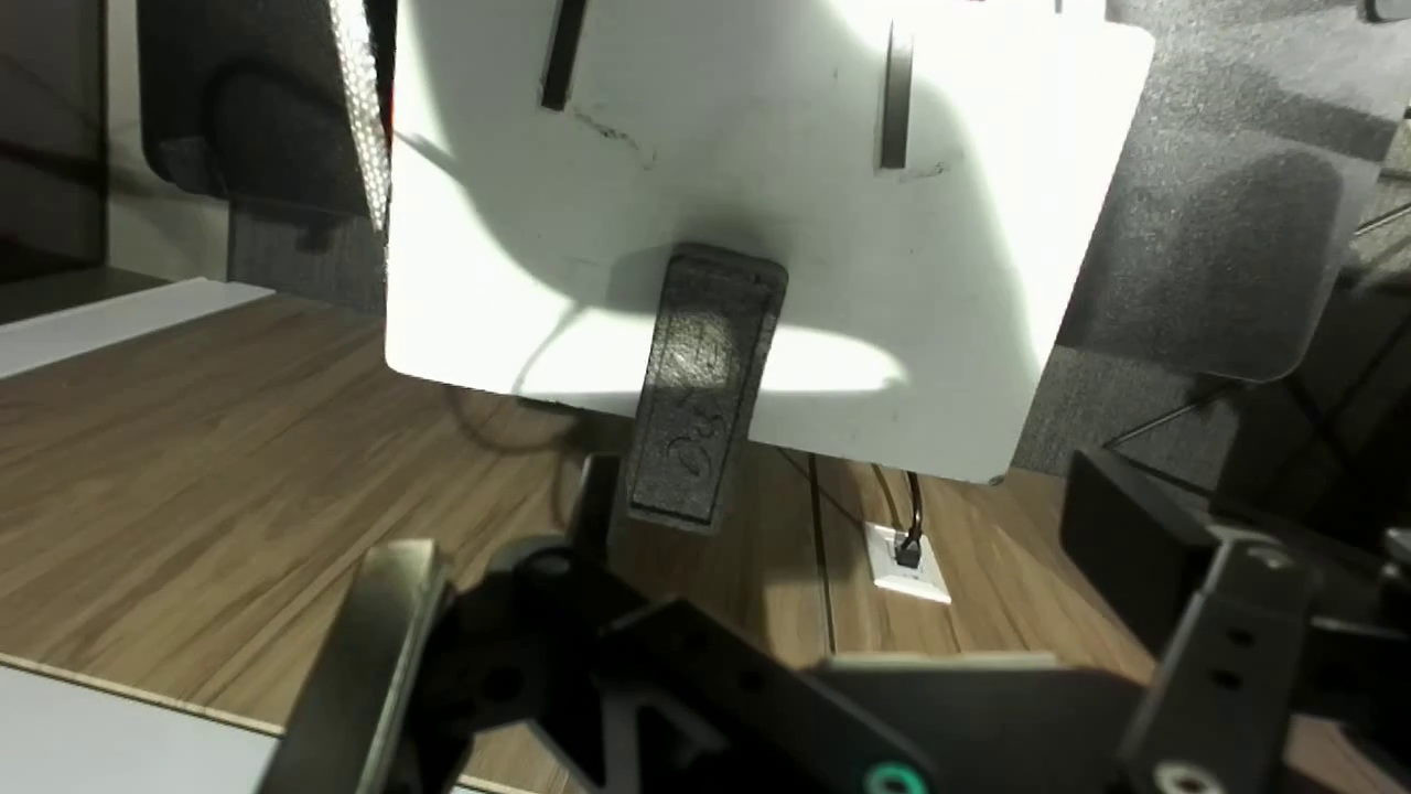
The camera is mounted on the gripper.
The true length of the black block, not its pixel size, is 12.6 centimeters.
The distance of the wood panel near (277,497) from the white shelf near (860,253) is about 65.4 centimeters.
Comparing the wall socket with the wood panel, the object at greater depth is the wall socket.
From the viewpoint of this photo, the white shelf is 35.5 centimeters away.
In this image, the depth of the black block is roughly 35.6 centimeters.
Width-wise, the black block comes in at 5.0 centimeters.
